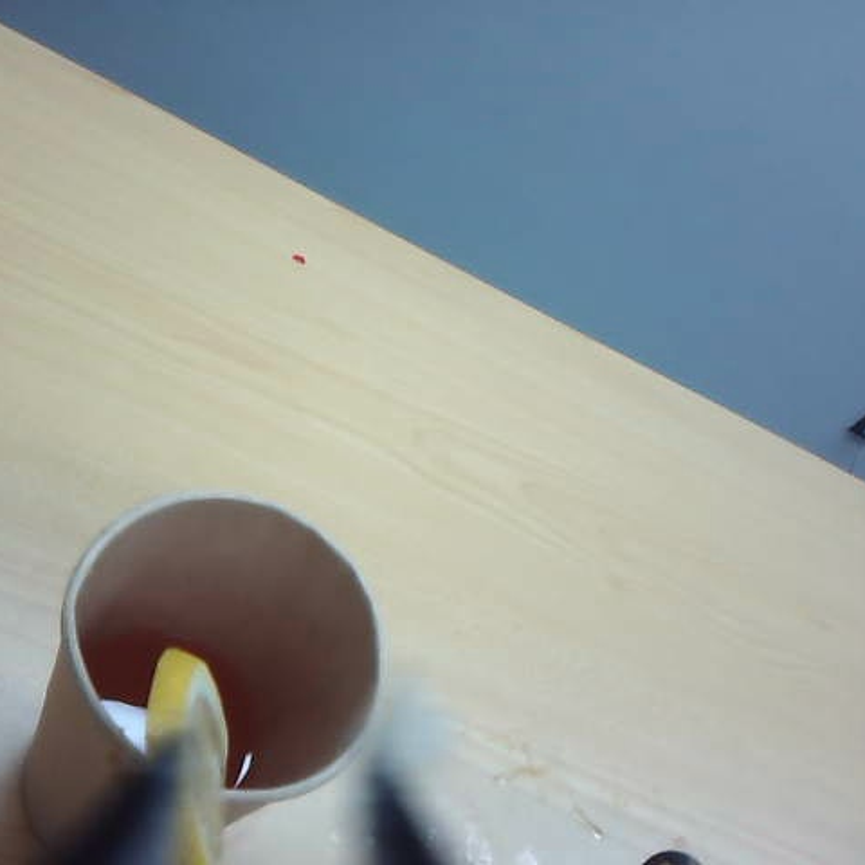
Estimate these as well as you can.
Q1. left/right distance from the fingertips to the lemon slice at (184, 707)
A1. left: 0.02m

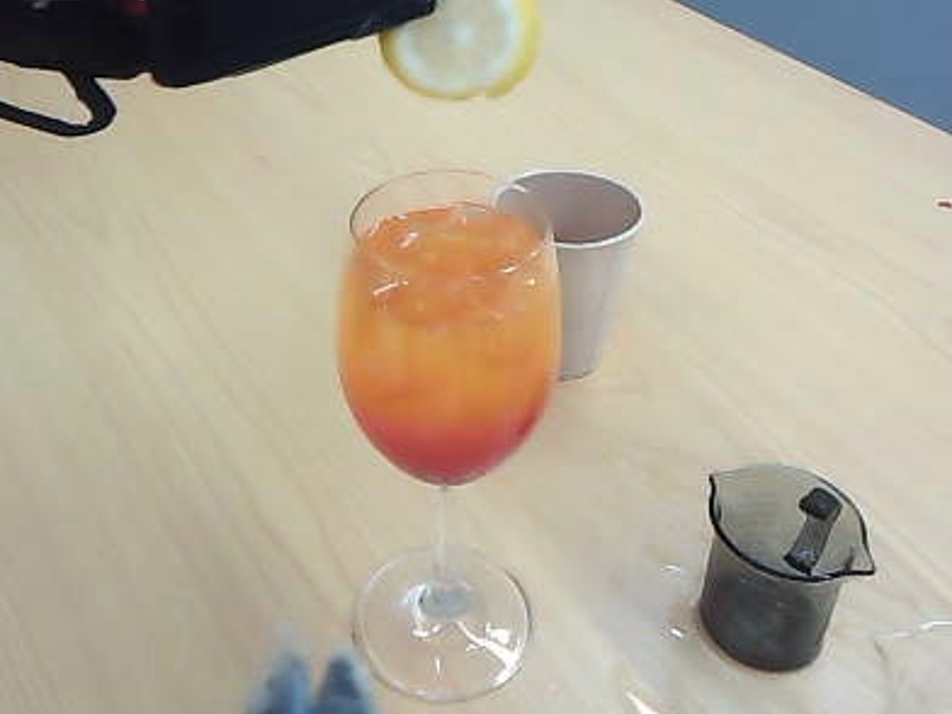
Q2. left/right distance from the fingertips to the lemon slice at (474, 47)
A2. right: 0.02m

